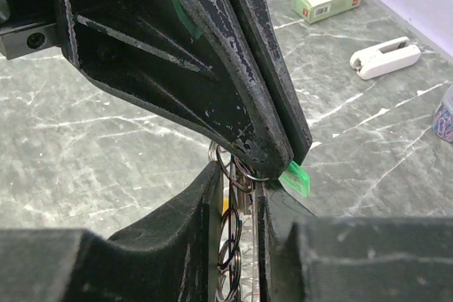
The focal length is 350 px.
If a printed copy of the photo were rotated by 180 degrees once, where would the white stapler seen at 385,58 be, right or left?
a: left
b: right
a
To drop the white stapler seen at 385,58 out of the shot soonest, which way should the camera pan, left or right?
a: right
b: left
b
